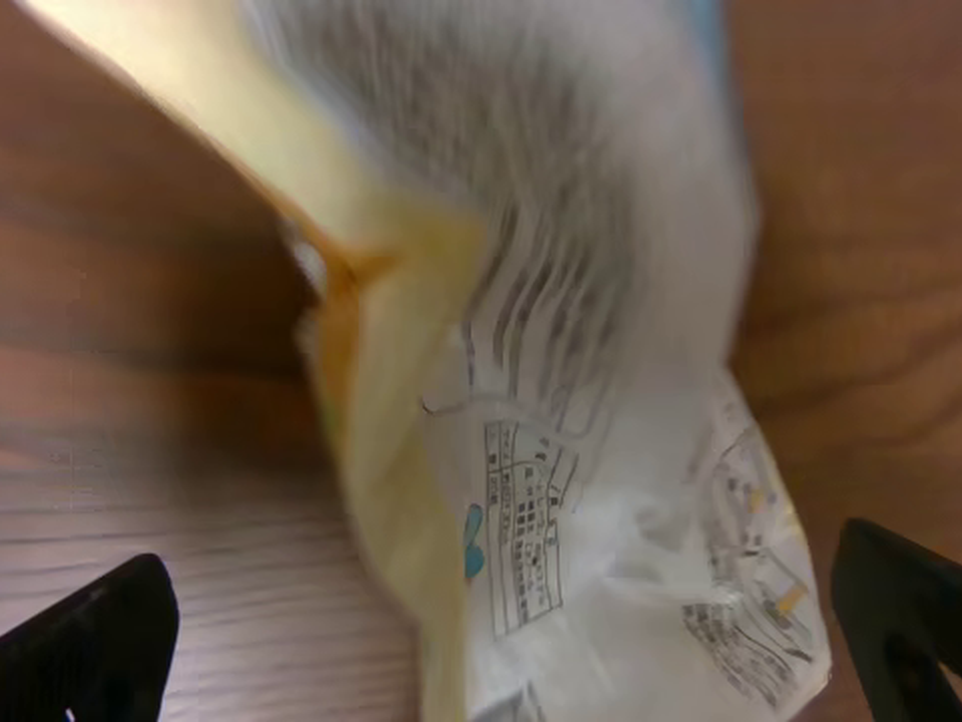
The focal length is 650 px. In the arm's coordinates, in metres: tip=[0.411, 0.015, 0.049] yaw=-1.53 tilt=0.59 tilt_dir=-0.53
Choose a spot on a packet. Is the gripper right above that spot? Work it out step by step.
Packet: at (484, 147)
Spot straight below the gripper: (397, 527)
Gap right in the picture ~ 0.019 m
Gap up in the picture ~ 0.087 m
Picture right, in the arm's axes = (cos(yaw), sin(yaw)) = (cos(-1.53), sin(-1.53)) = (0.041, -0.999)
Picture up, in the arm's axes = (-sin(yaw), cos(yaw)) = (0.999, 0.041)
Move = gap right * picture right + gap up * picture up = 0.019 * (0.041, -0.999) + 0.087 * (0.999, 0.041) = (0.088, -0.015) m
New position = tip + move = (0.411, 0.015) + (0.088, -0.015) = (0.499, 0.000) m
Length of the move = sqrt(0.088**2 + (-0.015)**2) = 0.089 m
Lined up (within 0.02 m)? 0.089 >= 0.02, so no
